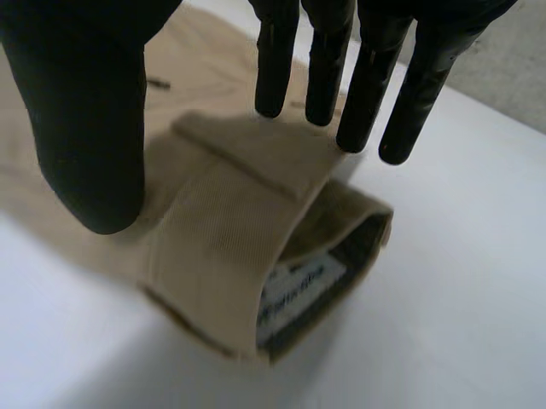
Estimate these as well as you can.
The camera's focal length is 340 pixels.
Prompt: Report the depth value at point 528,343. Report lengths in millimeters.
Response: Roughly 188 millimeters.

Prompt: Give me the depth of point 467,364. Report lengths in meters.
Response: Roughly 0.168 meters.

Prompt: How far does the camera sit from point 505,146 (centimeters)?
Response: Roughly 43.0 centimeters.

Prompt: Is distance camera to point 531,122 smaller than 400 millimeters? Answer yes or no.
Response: No.

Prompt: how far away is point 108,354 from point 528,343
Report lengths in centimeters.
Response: Roughly 21.9 centimeters.

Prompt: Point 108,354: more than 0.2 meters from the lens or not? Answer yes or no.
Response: No.

